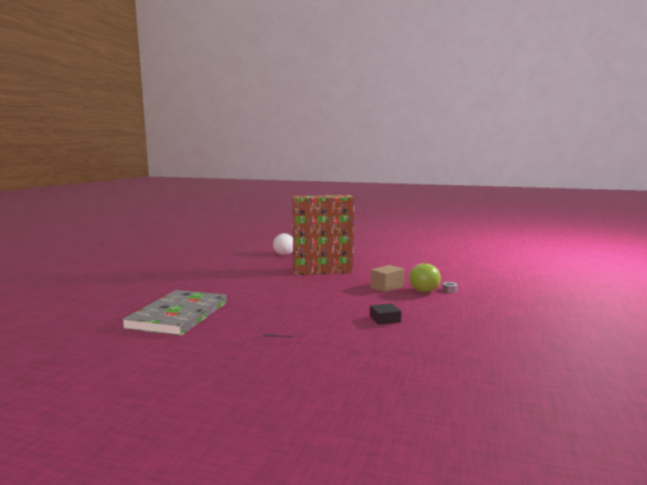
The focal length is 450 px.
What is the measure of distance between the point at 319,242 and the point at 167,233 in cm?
86.4

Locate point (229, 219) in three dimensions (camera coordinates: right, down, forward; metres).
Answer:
(-0.453, -0.111, 2.181)

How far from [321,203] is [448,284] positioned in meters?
0.391

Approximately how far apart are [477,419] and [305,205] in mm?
745

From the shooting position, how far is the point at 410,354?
787 mm

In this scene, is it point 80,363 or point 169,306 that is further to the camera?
point 169,306

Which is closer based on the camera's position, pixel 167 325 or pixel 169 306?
pixel 167 325

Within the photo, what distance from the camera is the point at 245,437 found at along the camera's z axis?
563 millimetres

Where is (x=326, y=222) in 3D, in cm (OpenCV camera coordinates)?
(0.8, -5.4, 123.8)

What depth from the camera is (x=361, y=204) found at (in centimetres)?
275.5

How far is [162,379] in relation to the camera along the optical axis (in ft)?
2.299

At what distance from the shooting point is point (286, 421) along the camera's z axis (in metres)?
0.596

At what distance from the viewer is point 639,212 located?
243.1 cm

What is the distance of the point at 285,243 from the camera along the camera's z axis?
1.443 meters

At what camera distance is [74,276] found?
1.245 m

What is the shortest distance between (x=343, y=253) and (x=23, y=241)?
4.074ft

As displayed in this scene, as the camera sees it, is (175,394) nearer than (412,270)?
Yes
